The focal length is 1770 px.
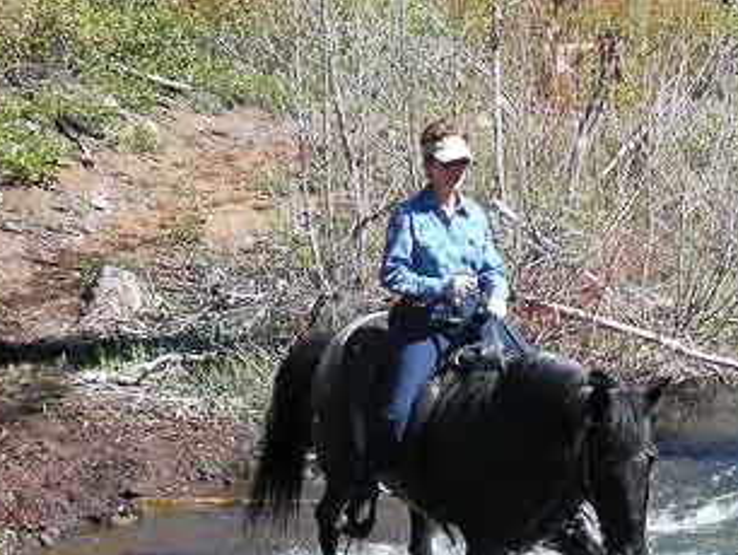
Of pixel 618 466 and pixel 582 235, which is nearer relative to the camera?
pixel 618 466

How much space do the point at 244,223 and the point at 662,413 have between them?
5470 millimetres

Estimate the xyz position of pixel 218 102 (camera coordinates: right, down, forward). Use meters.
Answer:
(-1.81, -2.11, 21.74)

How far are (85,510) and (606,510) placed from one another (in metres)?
4.33

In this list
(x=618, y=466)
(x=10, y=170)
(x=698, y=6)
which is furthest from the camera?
(x=698, y=6)

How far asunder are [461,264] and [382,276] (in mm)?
489

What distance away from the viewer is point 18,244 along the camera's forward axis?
56.2 feet

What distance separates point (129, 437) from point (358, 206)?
239 cm

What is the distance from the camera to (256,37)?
1735 cm

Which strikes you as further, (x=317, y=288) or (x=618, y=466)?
(x=317, y=288)

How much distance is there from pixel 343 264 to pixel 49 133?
6.22 metres

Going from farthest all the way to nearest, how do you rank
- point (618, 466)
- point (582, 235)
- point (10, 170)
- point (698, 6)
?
1. point (698, 6)
2. point (10, 170)
3. point (582, 235)
4. point (618, 466)

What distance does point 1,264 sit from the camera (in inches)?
653

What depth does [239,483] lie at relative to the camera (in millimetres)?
12562

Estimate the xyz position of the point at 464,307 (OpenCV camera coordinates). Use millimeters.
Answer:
(525, 166, 9756)

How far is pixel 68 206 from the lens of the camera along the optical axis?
1812cm

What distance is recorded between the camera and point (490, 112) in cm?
1403

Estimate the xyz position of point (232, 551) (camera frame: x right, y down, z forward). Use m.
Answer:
(-0.87, 1.76, 11.39)

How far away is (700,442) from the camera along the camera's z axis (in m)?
13.7

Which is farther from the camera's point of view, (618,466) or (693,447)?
(693,447)

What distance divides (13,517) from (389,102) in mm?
4611

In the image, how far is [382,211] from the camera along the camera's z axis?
1307 cm

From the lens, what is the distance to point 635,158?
46.2 feet
